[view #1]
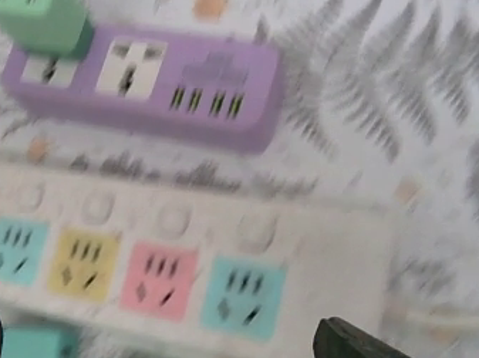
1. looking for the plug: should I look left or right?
left
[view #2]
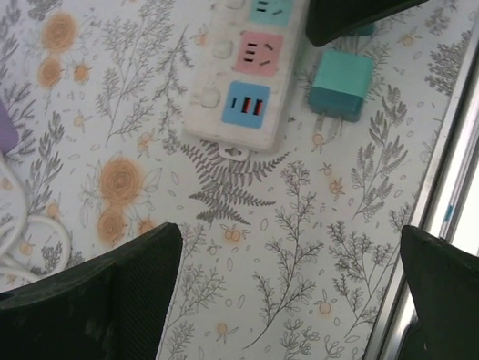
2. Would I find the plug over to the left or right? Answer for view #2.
right
